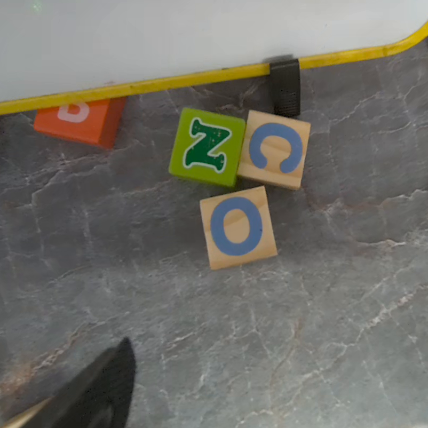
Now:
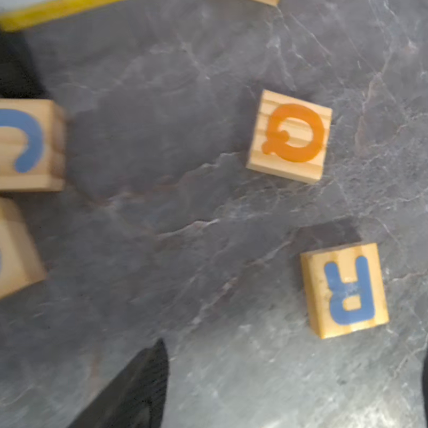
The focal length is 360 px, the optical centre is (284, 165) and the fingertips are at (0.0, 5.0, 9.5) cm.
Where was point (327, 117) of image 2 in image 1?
out of view
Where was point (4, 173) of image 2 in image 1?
[273, 171]
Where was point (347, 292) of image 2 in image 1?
out of view
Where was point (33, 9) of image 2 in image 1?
[317, 57]
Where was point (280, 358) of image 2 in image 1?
out of view
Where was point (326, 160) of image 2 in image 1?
out of view
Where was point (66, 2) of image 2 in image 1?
[340, 56]
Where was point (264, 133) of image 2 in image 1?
out of view
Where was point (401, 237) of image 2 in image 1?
out of view
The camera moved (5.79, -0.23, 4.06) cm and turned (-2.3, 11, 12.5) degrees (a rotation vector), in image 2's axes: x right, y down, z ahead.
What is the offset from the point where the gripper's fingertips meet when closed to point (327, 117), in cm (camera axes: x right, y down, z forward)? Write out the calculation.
In image 1: out of view, so can't triangulate
Estimated depth: about 15.0 cm
Right of the camera = (x - centre x) * depth / focal length = (327 - 284) * 15.0 / 360 = 1.8 cm
Down from the camera = (y - centre y) * depth / focal length = (117 - 165) * 15.0 / 360 = -2.0 cm
From the fingertips = (right, down, depth) - fingertips = (1.8, -2.0, 15.0) - (0.0, 5.0, 9.5) = (1.8, -7.0, 5.5) cm
Would closing now pinch that exact spot? no
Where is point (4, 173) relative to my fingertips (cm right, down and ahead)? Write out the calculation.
In image 1: (273, 171)
Lens distortion: small
Without the rotation = (273, 171) rotated by (2.3, -11, -12.5) degrees = (203, 167)
Parallax in x = 203 - 4 = 199 px
Pixels from centre = 203 - 284 = -81 px
Depth = (focal length * move right - pixels from centre * move ahead) / parallax = (360 * 5.79 - (-81) * 4.06) / 199 = (2084.4 - (-328.86)) / 199 = 2413.26 / 199 = 12.1 cm
Right of the camera = (x - centre x) * depth / focal length = (4 - 284) * 12.1 / 360 = -9.4 cm
Down from the camera = (y - centre y) * depth / focal length = (173 - 165) * 12.1 / 360 = 0.3 cm
From the fingertips = (right, down, depth) - fingertips = (-9.4, 0.3, 12.1) - (0.0, 5.0, 9.5) = (-9.4, -4.7, 2.6) cm
Would closing now pinch that exact spot? no
